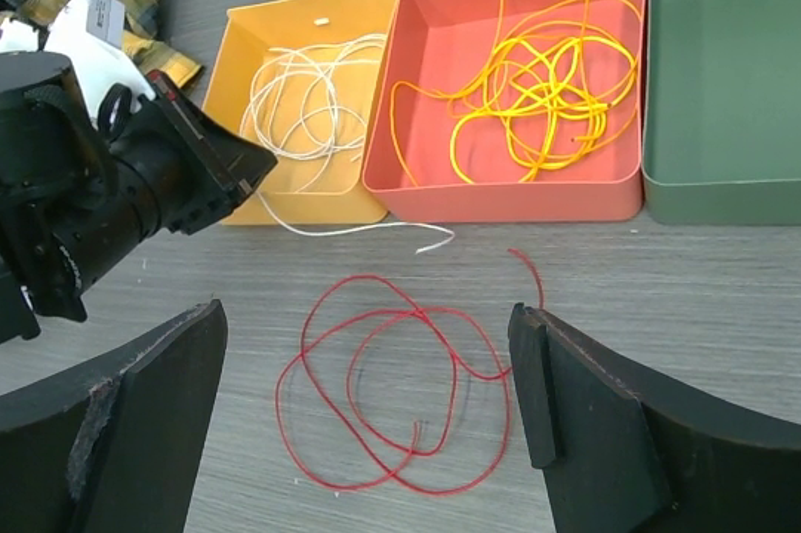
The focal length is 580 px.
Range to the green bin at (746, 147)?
Around 36.5 centimeters
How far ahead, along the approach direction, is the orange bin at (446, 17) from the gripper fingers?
Around 39.6 centimeters
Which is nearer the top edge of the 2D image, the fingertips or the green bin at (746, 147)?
The green bin at (746, 147)
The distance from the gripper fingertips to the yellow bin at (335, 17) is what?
Around 44.3 centimeters
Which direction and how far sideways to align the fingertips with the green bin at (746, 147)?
Right: 23.6 centimeters
